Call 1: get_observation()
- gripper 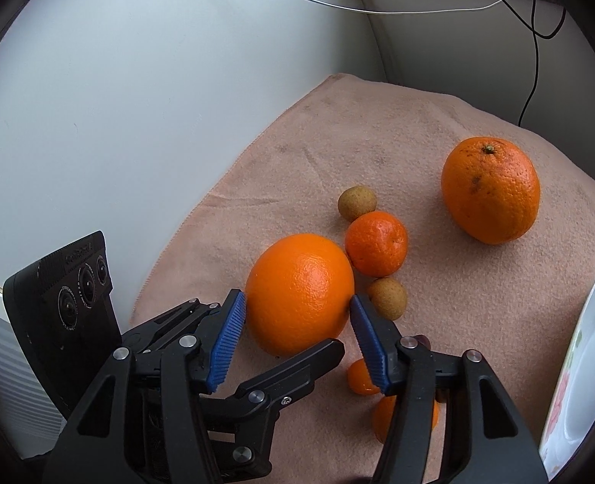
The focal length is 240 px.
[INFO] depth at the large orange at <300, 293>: 4.3 in
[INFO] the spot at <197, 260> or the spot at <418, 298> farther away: the spot at <197, 260>
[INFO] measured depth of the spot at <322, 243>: 5.0 in
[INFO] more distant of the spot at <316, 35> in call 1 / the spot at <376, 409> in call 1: the spot at <316, 35> in call 1
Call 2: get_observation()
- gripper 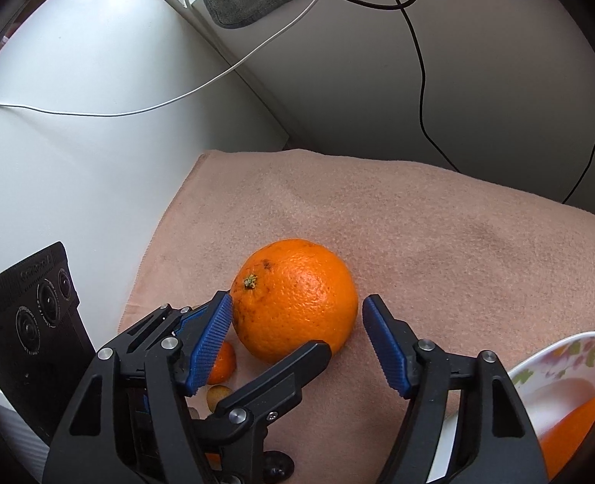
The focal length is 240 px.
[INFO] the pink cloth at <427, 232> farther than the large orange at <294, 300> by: 1.0 in
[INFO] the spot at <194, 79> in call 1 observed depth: 6.8 in
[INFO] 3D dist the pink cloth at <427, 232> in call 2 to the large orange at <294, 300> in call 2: 3.5 in
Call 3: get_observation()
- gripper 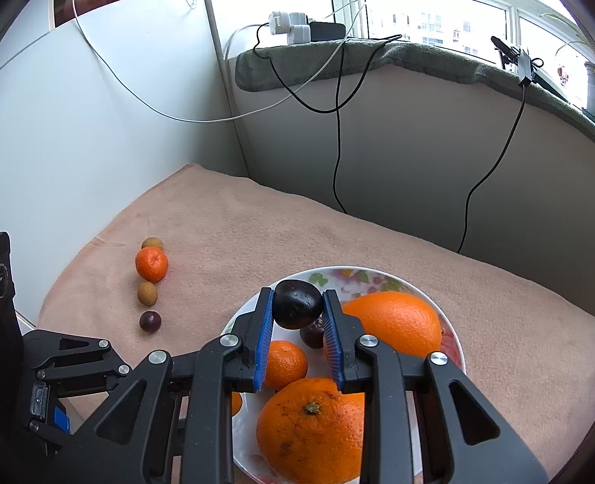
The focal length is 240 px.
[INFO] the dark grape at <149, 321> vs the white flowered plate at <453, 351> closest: the white flowered plate
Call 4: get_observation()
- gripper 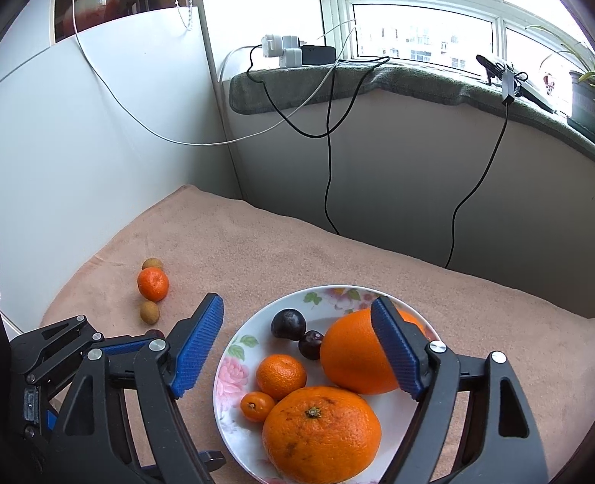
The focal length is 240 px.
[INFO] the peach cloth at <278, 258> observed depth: 10.9 in
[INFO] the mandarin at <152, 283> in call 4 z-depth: 9.3 in
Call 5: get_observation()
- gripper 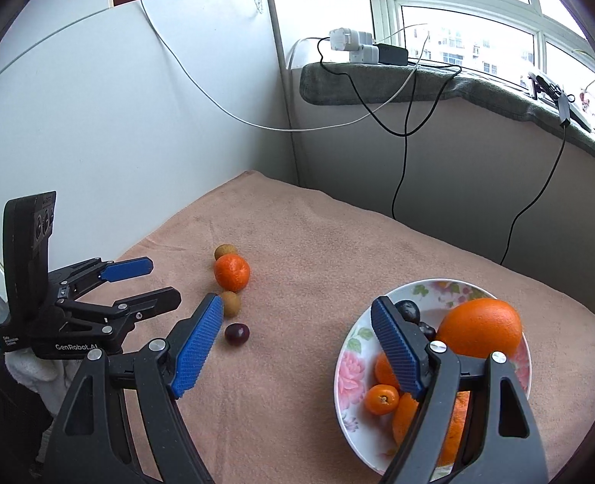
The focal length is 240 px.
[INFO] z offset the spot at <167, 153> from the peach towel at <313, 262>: 1.6 in
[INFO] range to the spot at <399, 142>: 13.7 in
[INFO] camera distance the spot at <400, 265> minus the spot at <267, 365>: 2.2 in
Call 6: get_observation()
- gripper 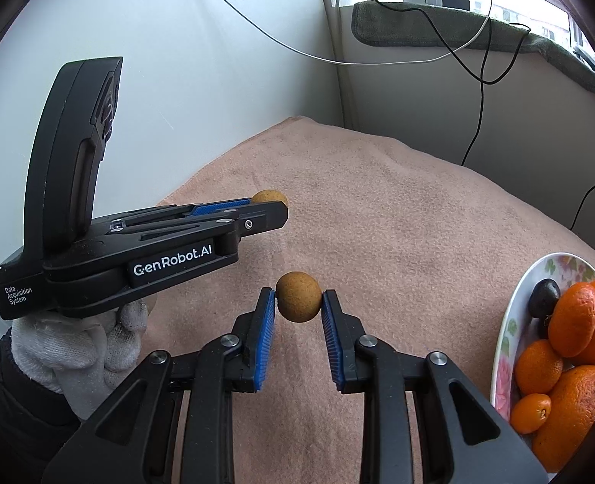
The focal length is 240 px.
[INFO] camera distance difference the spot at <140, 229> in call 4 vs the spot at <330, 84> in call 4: 2.4 in
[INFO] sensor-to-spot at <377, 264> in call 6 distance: 6.5 in
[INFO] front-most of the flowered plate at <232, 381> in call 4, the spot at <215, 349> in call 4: the flowered plate at <232, 381> in call 4
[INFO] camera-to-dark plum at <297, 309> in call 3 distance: 4.3 in
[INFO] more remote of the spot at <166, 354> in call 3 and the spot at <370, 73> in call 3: the spot at <370, 73> in call 3
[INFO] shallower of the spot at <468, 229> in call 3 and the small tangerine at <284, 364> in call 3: the small tangerine at <284, 364> in call 3
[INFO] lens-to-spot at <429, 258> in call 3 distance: 8.6 in
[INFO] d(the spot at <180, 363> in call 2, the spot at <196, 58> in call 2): 14.4 in
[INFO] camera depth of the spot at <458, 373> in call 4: 2.2 in
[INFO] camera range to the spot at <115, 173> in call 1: 6.6 in
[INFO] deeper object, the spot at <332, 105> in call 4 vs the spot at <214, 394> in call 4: the spot at <332, 105> in call 4
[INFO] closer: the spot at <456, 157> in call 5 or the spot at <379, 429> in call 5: the spot at <379, 429> in call 5
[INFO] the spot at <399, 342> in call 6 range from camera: 5.0 in
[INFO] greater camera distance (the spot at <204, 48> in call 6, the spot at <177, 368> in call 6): the spot at <204, 48> in call 6
